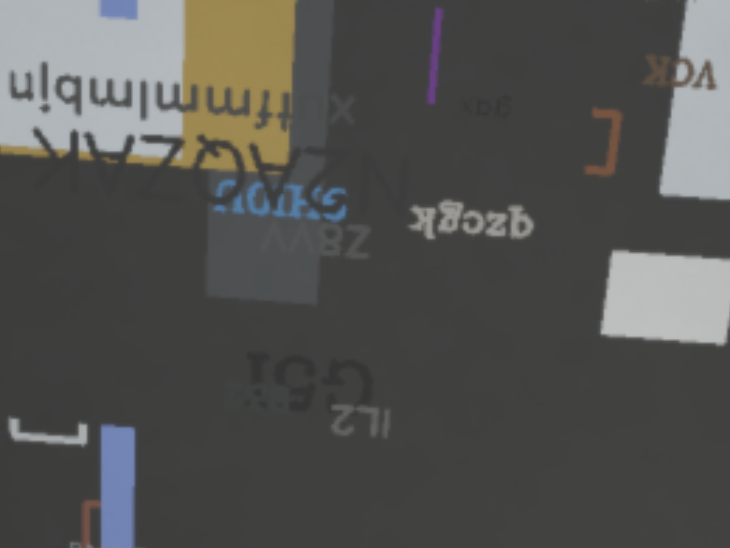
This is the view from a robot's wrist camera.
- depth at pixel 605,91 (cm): 14.2
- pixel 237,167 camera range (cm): 14.7
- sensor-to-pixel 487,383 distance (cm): 15.5
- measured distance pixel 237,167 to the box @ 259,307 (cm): 1.8
